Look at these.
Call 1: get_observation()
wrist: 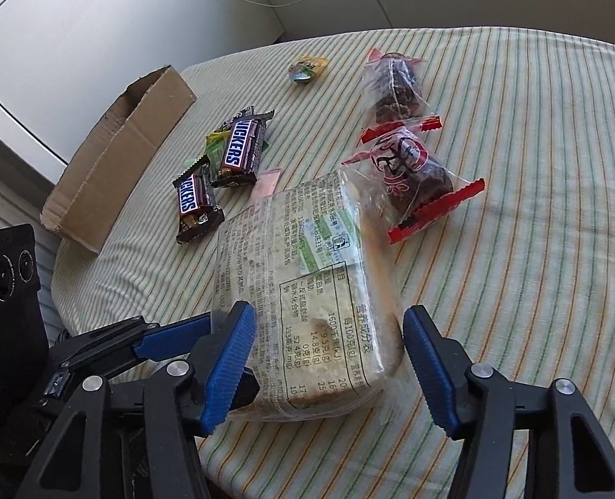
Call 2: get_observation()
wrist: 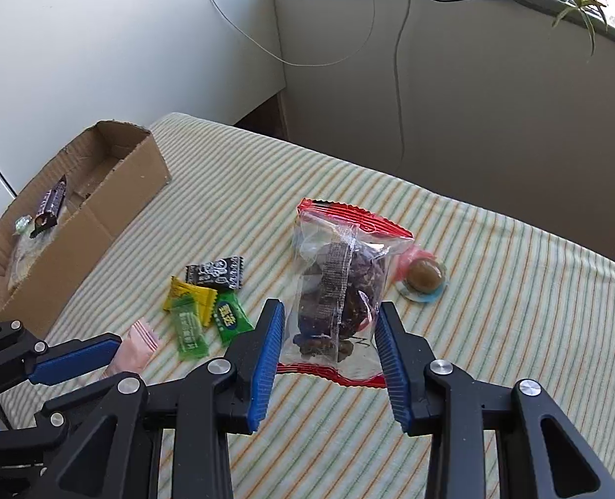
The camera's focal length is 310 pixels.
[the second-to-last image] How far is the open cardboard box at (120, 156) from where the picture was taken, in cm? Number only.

28.6

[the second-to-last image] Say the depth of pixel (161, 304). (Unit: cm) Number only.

20.8

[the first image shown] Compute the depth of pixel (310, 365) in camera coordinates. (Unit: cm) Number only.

10.4

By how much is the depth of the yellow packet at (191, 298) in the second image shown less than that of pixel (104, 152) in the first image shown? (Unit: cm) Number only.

5.8

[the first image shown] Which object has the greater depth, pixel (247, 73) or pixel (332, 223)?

pixel (247, 73)

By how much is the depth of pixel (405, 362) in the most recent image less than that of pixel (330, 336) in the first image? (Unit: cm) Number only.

2.6

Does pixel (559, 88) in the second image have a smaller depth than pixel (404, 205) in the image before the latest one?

Nope

